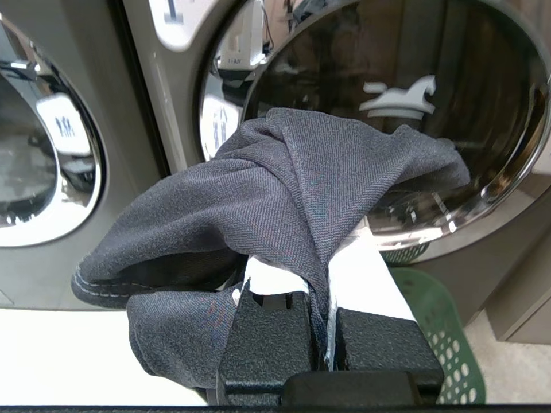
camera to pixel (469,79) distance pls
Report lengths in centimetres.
around 49.9 centimetres
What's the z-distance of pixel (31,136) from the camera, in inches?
around 24.0 inches
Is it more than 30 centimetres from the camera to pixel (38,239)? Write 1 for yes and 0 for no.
1
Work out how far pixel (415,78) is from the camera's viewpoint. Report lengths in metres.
around 0.501 metres
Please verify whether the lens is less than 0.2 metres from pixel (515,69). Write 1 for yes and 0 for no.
0
